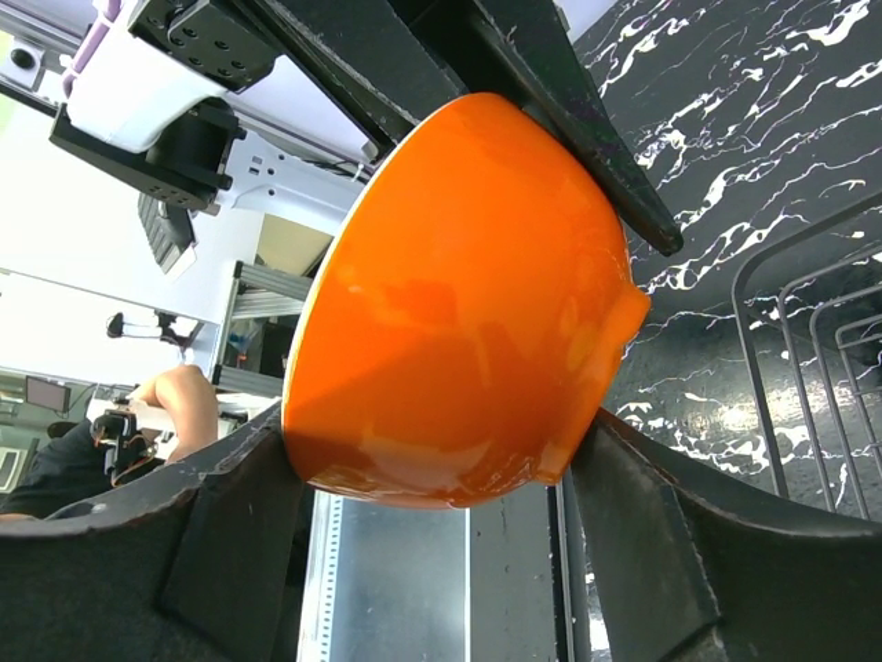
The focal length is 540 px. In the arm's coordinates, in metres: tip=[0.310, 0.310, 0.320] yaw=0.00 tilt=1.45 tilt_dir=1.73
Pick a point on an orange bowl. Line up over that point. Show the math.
Orange bowl: pixel (473, 311)
Going straight down, the gripper lands at: (864, 520)
Gap right in the picture ≈ 0.046 m (measured parallel to the ground, though from here the point appears left of the landing spot)
Gap up in the picture ≈ -0.001 m
Picture right, in the arm's axes = (cos(yaw), sin(yaw)) = (cos(0.00), sin(0.00)) = (1.000, 0.000)
Picture up, in the arm's axes = (-sin(yaw), cos(yaw)) = (0.000, 1.000)
Move = gap right · picture right + gap up · picture up = 0.046 · (1.000, 0.000) + (-0.001) · (0.000, 1.000) = (0.046, -0.001) m
New position = tip + move = (0.310, 0.310) + (0.046, -0.001) = (0.356, 0.309) m
Length of the move = √(0.046² + (-0.001)²) = 0.046 m
Lined up to begin with (within 0.02 m)? 0.046 ≥ 0.02, so no
